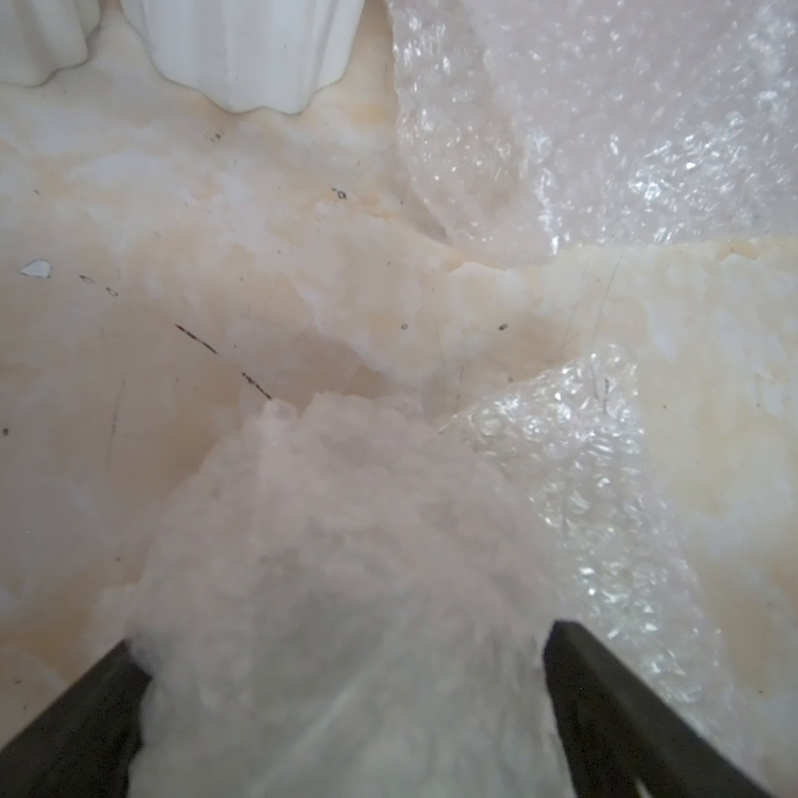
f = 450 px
Q1. The gripper must shift which way to line up with the loose bubble wrap sheet at <675, 125>, left or right? Use a full sentence.
A1. To line up with the loose bubble wrap sheet at <675, 125>, the gripper must shift right.

Q2. End effector frame, image vertical: up or down toward the loose bubble wrap sheet at <675, 125>? Use a full sentence.
A2. In this camera frame, the fingers aim at the loose bubble wrap sheet at <675, 125> once they move up.

Q3. Along the line the hand is pointing, how far ahead of the fingertips does the loose bubble wrap sheet at <675, 125> lie? Roughly is fine. Use a full sentence.
A3. The remaining forward travel before the fingers are even with the loose bubble wrap sheet at <675, 125> is 0.11 meters.

